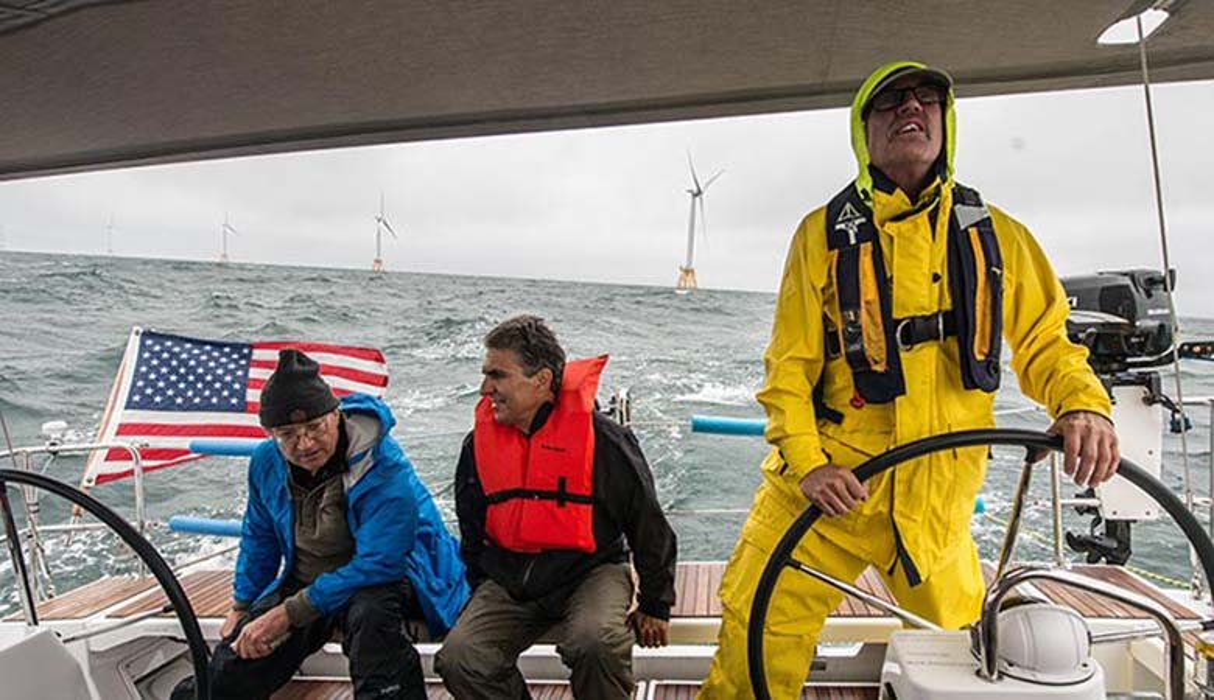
**Compute the depth of the eyeglasses at column 903, row 92 in camera coordinates. Round it.**
Around 5 ft.

**Compute the depth of the black and orange harness at column 898, row 335 in camera coordinates. Round it.**
Around 5 ft.

**Compute the depth of the spot at pixel column 1194, row 5 in camera coordinates. Round it.**
Around 5 ft.

**Compute the depth of the spot at pixel column 961, row 218 in camera coordinates. Round it.**
Around 5 ft.

**Compute the depth of the spot at pixel column 915, row 486 in camera coordinates. Round it.**
Around 5 ft.

**Compute the depth of the spot at pixel column 1049, row 364 in camera coordinates. Round it.**
Around 5 ft.

**What distance is there between the black and orange harness at column 898, row 335 and the spot at pixel column 1194, row 5? Round it.**
~3 ft

**In the actual world, the spot at pixel column 1049, row 364 is how far from the spot at pixel column 961, row 218? Round it.**
About 1 ft.

